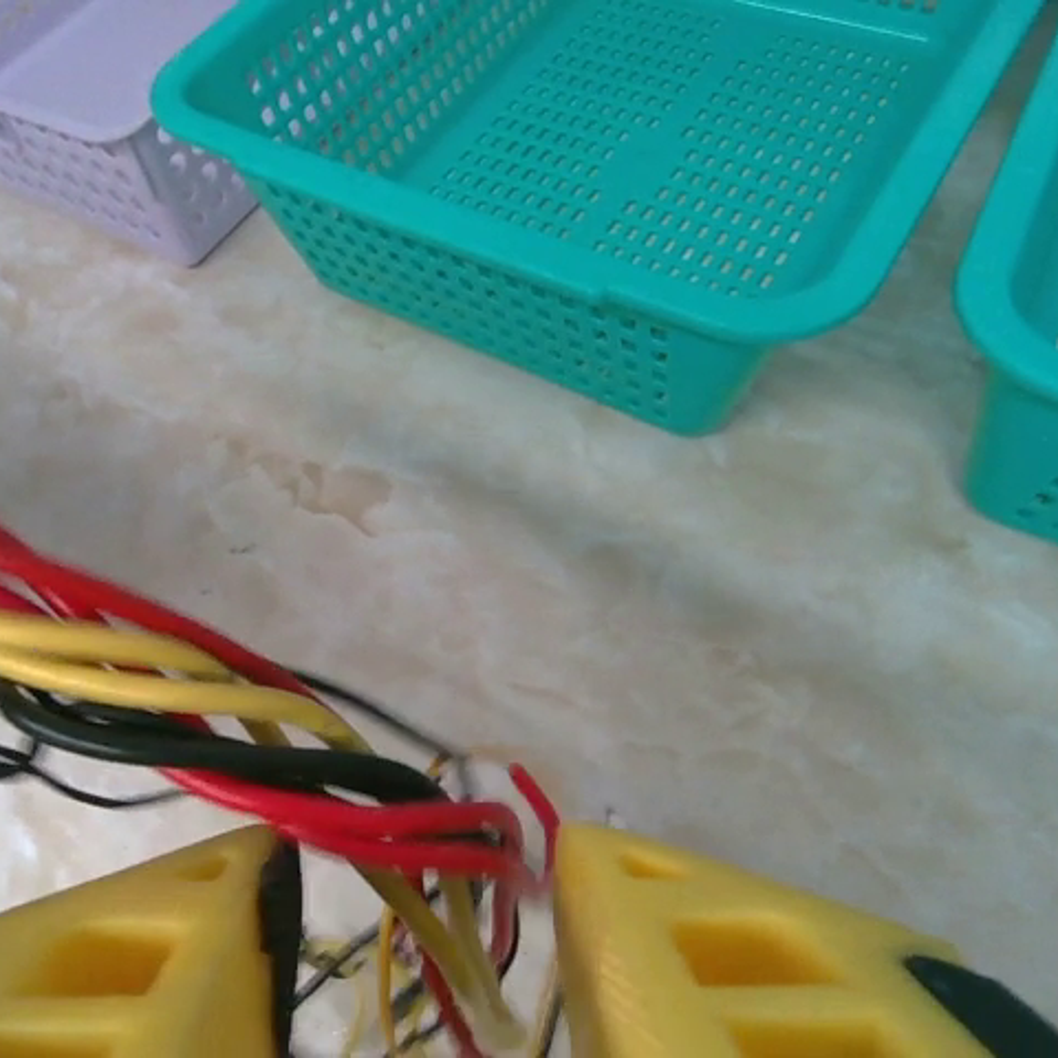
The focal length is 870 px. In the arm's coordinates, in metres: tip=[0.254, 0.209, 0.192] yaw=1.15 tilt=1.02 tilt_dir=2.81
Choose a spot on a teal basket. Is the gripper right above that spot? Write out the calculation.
Teal basket: at (1041, 472)
Where the gripper would land: (427, 865)
Offset right in the picture ~ 0.167 m
Offset up in the picture ~ 0.131 m
Picture right, in the arm's axes = (cos(yaw), sin(yaw)) = (cos(1.15), sin(1.15)) = (0.408, 0.913)
Picture up, in the arm's axes = (-sin(yaw), cos(yaw)) = (-0.913, 0.408)
Move = offset right * picture right + offset up * picture up = 0.167 * (0.408, 0.913) + 0.131 * (-0.913, 0.408) = (-0.051, 0.206) m
Goal = tip + move = (0.254, 0.209) + (-0.051, 0.206) = (0.203, 0.415) m
Length of the move = sqrt((-0.051)**2 + 0.206**2) = 0.212 m
Lined up (within 0.02 m)? 0.212 >= 0.02, so no
